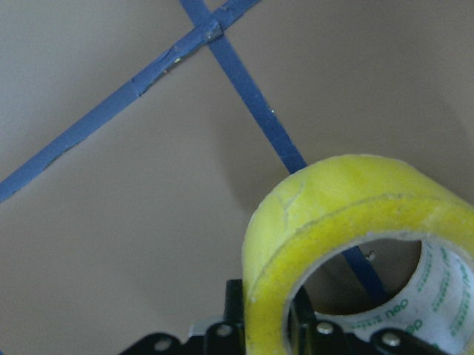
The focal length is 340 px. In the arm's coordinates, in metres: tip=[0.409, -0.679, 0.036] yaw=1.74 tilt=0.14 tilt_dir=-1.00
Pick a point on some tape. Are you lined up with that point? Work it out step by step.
Tape: at (346, 201)
Going straight down, the gripper lands at: (263, 301)
Offset right in the image ≈ 0.031 m
Offset up in the image ≈ 0.055 m
Image right, in the arm's axes = (cos(yaw), sin(yaw)) = (cos(1.74), sin(1.74)) = (-0.168, 0.986)
Image up, in the arm's axes = (-sin(yaw), cos(yaw)) = (-0.986, -0.168)
Move = offset right × image right + offset up × image up = 0.031 × (-0.168, 0.986) + 0.055 × (-0.986, -0.168) = (-0.059, 0.021) m
New position = tip + move = (0.409, -0.679) + (-0.059, 0.021) = (0.350, -0.658) m
Distance to move = √((-0.059)² + 0.021²) = 0.063 m
Lined up (within 0.02 m)? 0.063 ≥ 0.02, so no
